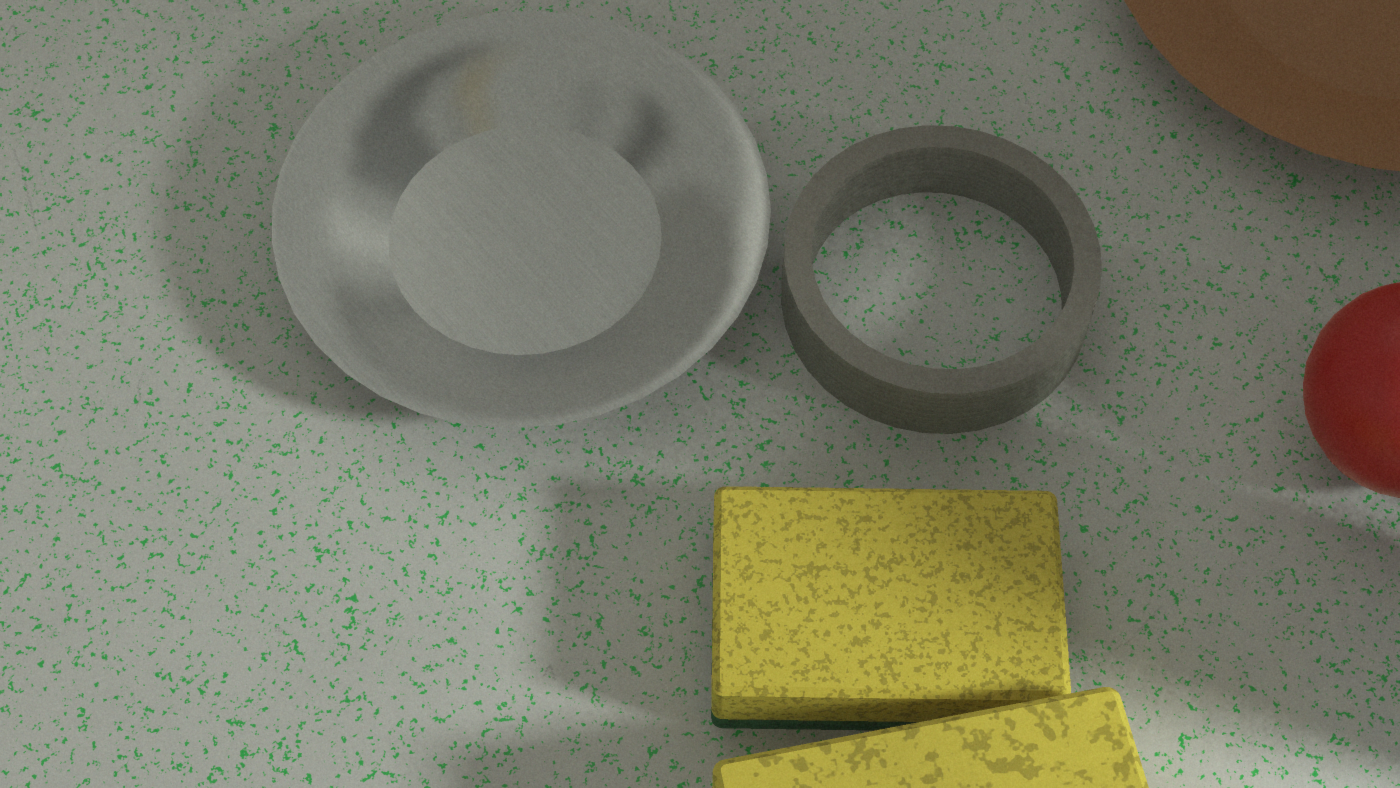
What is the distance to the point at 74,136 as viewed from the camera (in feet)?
2.232

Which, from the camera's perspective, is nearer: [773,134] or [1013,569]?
[1013,569]

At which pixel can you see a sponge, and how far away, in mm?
[883, 605], 576 mm

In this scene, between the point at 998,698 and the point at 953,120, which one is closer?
the point at 998,698

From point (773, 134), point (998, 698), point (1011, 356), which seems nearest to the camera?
point (998, 698)

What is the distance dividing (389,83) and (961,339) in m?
0.191

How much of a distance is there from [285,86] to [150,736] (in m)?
0.216

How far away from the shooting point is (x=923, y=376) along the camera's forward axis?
613mm

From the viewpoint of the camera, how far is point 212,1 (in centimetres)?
70.6

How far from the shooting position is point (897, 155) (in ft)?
2.137

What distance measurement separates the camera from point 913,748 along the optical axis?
0.543 meters

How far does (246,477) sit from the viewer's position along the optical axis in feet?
2.046

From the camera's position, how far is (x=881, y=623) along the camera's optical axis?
0.574m

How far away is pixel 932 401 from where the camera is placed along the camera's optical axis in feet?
2.017

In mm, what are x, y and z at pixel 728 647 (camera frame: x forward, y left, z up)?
(570, -7, -66)

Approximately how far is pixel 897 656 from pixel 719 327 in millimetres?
114

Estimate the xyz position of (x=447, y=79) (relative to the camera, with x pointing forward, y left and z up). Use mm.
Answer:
(676, 78, 97)

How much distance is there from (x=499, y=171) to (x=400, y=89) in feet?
0.130
